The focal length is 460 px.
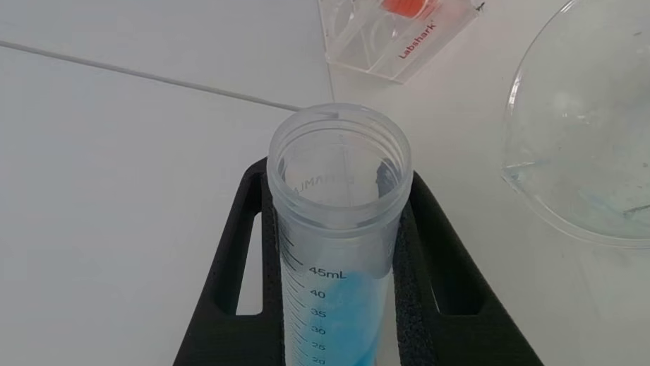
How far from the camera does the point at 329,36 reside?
1.151 feet

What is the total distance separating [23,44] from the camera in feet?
1.086

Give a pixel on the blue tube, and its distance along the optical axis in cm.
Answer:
(337, 251), 10.6 cm

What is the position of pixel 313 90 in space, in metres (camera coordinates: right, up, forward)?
(-0.013, 0.096, 0.473)

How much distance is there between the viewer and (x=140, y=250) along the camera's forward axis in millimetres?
311

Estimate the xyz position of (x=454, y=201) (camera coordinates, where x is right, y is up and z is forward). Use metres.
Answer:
(0.094, -0.013, 0.339)

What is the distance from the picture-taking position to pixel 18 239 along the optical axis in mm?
274

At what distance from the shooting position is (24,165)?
296 millimetres

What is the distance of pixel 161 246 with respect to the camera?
0.320m

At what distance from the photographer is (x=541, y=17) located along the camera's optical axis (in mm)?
293

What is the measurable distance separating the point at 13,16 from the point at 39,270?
0.666ft

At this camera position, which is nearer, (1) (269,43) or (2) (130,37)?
(2) (130,37)

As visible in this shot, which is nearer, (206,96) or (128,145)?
(128,145)

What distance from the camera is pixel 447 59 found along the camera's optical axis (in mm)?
355

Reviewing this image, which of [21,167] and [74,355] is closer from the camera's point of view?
[74,355]

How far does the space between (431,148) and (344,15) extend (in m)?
0.120

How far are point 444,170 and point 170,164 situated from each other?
8.36 inches

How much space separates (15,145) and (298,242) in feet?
0.932
